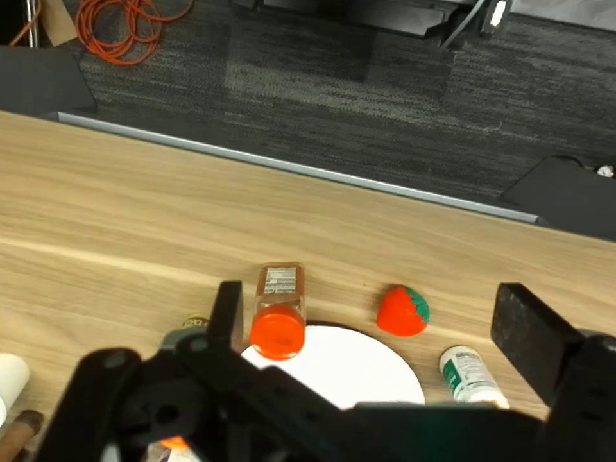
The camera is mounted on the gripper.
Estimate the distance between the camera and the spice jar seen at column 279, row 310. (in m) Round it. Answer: 0.37 m
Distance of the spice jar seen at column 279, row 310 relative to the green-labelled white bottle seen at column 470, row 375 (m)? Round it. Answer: 0.20 m
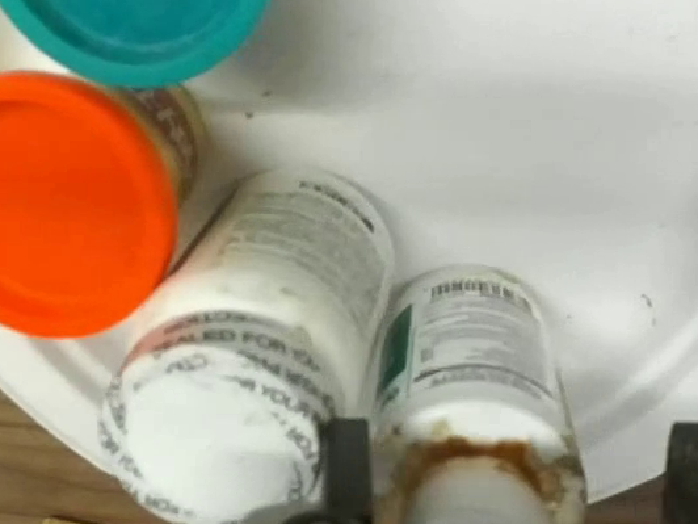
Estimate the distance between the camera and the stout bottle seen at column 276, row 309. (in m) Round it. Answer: 0.17 m
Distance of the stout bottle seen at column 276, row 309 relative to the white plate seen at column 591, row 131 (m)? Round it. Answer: 0.09 m
